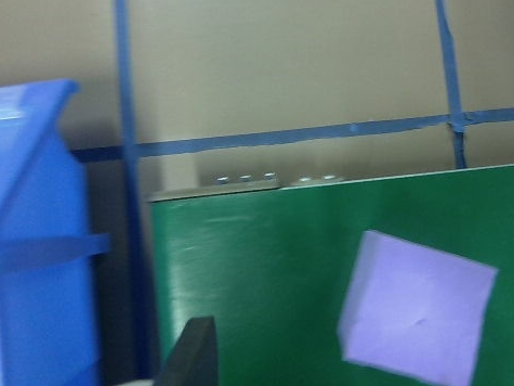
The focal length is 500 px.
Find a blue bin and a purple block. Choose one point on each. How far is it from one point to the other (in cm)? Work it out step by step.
Blue bin: at (38, 355), depth ≈ 25.9 cm
Purple block: at (416, 300), depth ≈ 28.9 cm
Gap across the image ≈ 20.2 cm
Depth gap = 28.9 − 25.9 = 3.0 cm
Straight-line distance = √(gap across the image² + depth gap²) = √(20.2² + 3.0²) = 20.4 cm
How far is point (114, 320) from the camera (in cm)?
35.2
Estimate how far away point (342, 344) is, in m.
0.286
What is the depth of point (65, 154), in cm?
32.3
